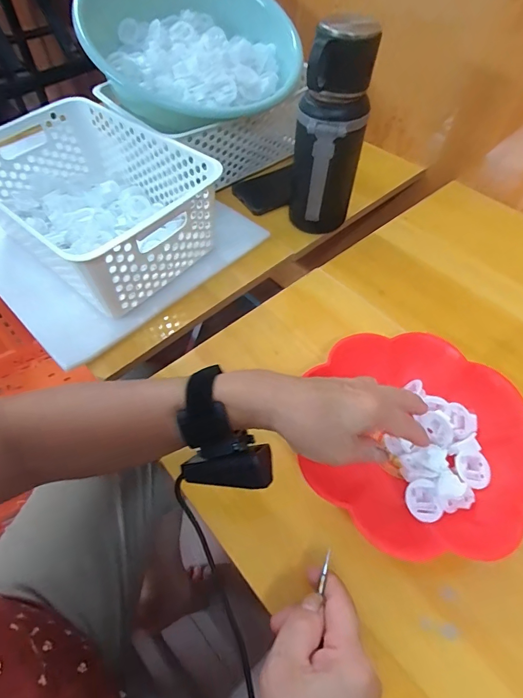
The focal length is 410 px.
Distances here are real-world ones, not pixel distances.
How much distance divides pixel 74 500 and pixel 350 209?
20.57 inches

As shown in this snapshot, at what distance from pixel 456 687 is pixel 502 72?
2.154 feet

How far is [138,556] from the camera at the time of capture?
48.7 centimetres

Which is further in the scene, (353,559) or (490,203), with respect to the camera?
(490,203)

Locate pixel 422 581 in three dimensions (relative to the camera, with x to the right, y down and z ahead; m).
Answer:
(0.126, 0.184, 0.335)

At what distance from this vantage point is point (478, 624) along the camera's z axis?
31.6 centimetres

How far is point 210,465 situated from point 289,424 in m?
0.08

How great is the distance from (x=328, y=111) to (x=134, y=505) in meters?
0.49

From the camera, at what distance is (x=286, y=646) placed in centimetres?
25.6

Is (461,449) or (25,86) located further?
(25,86)

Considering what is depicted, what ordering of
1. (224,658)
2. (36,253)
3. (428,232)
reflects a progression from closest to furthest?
(36,253)
(428,232)
(224,658)

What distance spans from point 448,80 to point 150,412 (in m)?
0.63

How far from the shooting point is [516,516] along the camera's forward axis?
1.054 feet

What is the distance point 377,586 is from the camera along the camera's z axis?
13.27 inches

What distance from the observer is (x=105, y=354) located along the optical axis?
45.4cm

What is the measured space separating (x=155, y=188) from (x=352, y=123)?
271 millimetres

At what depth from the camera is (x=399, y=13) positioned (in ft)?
1.84

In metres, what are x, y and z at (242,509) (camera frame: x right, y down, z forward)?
(-0.019, 0.153, 0.392)

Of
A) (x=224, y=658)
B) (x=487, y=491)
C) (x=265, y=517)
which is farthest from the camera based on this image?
(x=224, y=658)

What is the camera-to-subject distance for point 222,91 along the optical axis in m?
0.52

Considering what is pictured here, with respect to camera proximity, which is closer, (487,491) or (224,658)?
(487,491)

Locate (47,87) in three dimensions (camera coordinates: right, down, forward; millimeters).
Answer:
(-474, -578, 857)

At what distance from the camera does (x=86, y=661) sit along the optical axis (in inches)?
12.85
